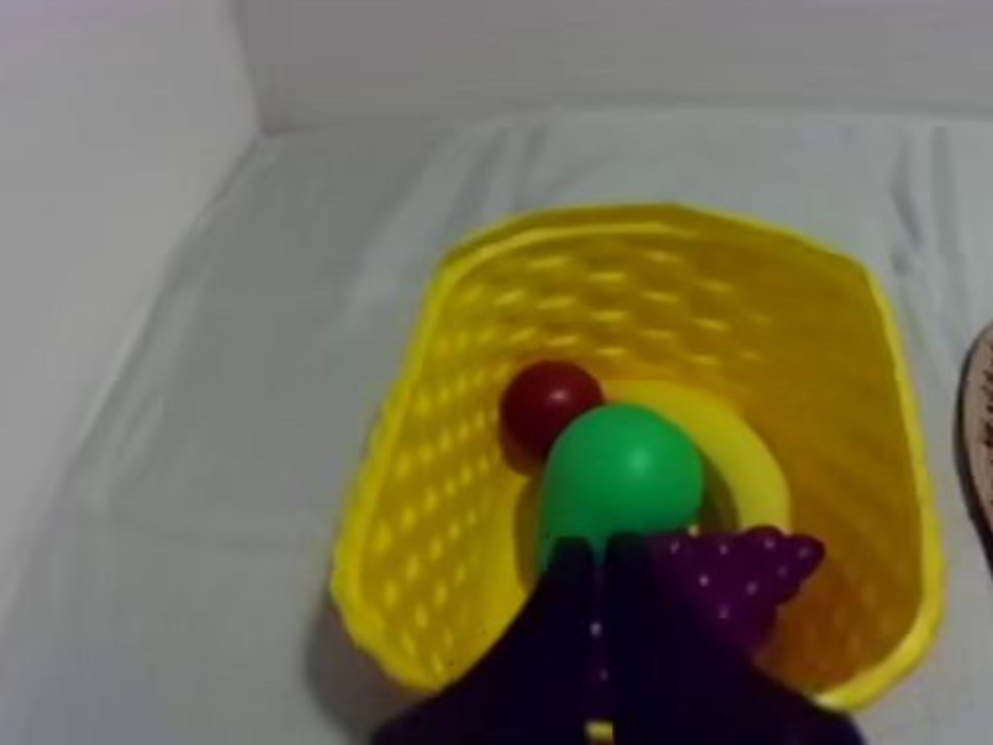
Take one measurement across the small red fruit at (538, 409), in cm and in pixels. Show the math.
Physical size ≈ 4.7 cm
Edge pixels: (510, 437), (582, 368)
Apparent size = √((582 - 510)² + (437 - 368)²) = 100 px
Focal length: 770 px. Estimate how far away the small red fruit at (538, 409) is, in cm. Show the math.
Depth = focal length · physical size / apparent size = 770 · 4.7 / 100 = 36.2 cm
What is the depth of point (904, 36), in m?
0.56
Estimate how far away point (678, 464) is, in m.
0.31
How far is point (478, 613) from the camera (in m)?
0.32
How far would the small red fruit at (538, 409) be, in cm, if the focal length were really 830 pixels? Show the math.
Depth = focal length · physical size / apparent size = 830 · 4.7 / 100 = 39.0 cm
